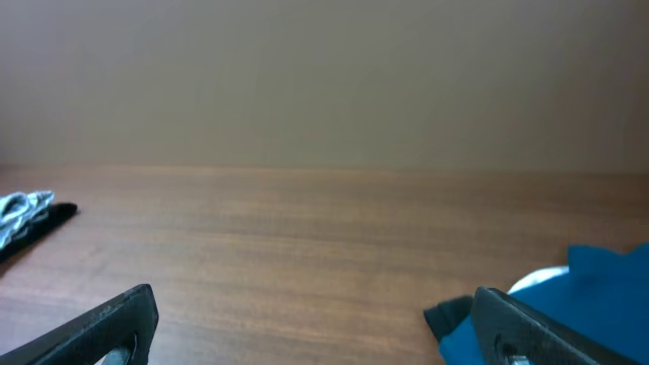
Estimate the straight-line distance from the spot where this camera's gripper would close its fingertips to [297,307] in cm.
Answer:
26.3

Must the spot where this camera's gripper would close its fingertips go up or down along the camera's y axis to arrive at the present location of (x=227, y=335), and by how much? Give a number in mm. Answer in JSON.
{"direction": "down", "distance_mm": 112}

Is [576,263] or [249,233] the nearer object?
[576,263]

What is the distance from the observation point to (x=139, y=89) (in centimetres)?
64.7

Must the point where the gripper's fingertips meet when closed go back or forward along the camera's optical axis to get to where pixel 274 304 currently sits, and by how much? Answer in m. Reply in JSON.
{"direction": "forward", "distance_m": 0.248}

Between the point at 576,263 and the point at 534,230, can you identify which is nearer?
the point at 576,263

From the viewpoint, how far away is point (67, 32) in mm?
620

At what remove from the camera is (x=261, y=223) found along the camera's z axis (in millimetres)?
490

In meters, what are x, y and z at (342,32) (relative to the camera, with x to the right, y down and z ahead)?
(0.033, -0.238, 0.527)

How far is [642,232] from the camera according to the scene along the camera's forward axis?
409mm

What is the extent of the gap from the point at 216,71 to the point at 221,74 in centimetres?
1.0

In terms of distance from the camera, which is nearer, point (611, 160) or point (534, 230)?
point (534, 230)

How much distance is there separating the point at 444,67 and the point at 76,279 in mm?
594

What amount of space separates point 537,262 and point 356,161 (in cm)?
33.9

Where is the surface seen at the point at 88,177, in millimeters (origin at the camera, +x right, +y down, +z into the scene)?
(-496, -7, 696)

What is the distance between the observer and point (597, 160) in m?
0.54

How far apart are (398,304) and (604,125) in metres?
0.47

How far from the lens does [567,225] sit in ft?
1.42

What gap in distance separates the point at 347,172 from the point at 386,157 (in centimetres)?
7.9

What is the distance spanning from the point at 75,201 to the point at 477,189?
2.328 ft

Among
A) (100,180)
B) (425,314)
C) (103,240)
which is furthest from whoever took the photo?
(100,180)

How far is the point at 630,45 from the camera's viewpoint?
1.518 feet

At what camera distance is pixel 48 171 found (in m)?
0.75

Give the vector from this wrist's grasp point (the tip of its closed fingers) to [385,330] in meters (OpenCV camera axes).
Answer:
(0.060, 0.104, 0.212)

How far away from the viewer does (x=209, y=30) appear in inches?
22.31

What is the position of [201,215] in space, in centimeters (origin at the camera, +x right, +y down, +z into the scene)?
(-19.0, 5.4, 52.1)

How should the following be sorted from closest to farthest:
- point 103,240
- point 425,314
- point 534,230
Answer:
1. point 425,314
2. point 534,230
3. point 103,240
